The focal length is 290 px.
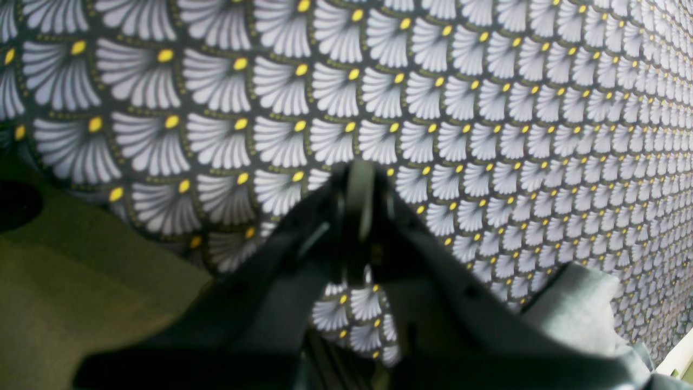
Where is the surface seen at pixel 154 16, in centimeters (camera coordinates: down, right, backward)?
(-7.1, -7.8, -11.4)

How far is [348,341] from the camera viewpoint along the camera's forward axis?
0.20 m

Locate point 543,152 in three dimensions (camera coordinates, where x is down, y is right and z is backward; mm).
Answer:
(-36, 150, -230)

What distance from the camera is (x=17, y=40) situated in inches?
3.96

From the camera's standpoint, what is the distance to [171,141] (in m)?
0.13

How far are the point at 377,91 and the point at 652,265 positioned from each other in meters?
0.46

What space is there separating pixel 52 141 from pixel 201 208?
0.06 metres

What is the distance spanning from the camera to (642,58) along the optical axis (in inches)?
9.67

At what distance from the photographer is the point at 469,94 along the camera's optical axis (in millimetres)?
187

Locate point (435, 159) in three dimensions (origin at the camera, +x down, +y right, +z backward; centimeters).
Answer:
(-2.5, 5.4, -19.2)

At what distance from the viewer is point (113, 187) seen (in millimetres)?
125

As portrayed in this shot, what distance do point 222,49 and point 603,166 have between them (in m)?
0.32

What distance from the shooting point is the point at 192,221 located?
14.1cm

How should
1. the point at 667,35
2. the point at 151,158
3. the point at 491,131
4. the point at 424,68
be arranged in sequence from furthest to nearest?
the point at 667,35 > the point at 491,131 > the point at 424,68 > the point at 151,158

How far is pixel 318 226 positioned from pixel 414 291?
3.2cm

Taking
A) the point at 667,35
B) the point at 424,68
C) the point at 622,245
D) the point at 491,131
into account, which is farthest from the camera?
the point at 622,245

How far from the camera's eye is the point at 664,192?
1.104 feet

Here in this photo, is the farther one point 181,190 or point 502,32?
point 502,32

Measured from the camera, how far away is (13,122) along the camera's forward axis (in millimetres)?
106

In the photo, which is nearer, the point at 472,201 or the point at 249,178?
the point at 249,178

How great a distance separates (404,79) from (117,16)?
131 mm

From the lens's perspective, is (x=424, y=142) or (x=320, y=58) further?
(x=424, y=142)

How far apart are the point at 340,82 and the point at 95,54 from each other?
0.10 metres
